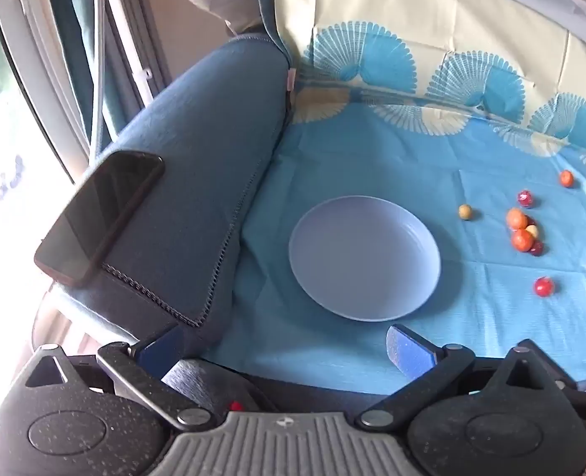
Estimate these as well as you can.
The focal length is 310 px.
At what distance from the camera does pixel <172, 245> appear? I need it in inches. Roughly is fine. It's about 11 in away.
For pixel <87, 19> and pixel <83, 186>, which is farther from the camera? Looks like pixel <87, 19>.
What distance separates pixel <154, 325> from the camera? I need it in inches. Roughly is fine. Maybe 10 in.
